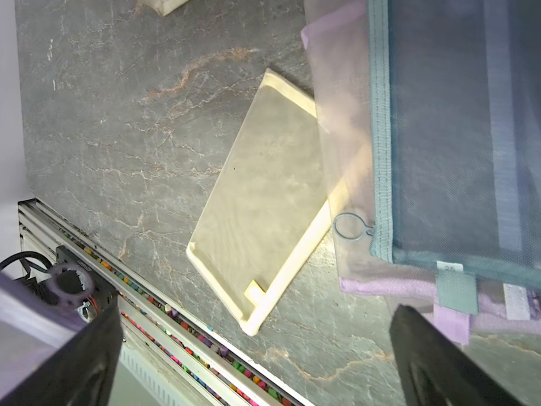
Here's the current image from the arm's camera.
<question>A point further along the ray from the cream pouch @ (265, 200) past the blue pouch @ (512, 110) lies on which side of the blue pouch @ (512, 110), right or left?
Options: left | right</question>
<answer>right</answer>
<question>If only the left half of the picture were kept, would the blue pouch @ (512, 110) be cropped out?
Options: yes | no</question>
<answer>yes</answer>
<question>If the camera's view of one object were obstructed by the other after lining them up, which would be getting obstructed, the blue pouch @ (512, 110) or the cream pouch @ (265, 200)?
Options: the blue pouch | the cream pouch</question>
<answer>the cream pouch</answer>
<question>If you index the photo as a matrix with rows counted from the top, does the cream pouch @ (265, 200) sit in a later row than the blue pouch @ (512, 110)?
Options: yes | no</question>
<answer>yes</answer>
